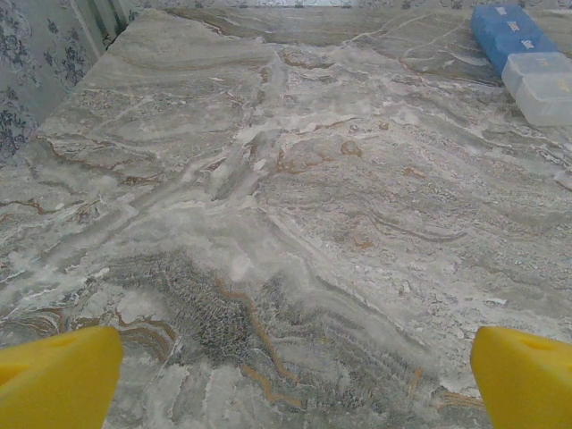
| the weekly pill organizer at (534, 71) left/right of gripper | Right. |
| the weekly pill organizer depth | 0.240 metres. |
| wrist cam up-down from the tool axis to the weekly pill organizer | 0.058 metres up. |
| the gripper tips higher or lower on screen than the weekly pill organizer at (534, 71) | Lower. |
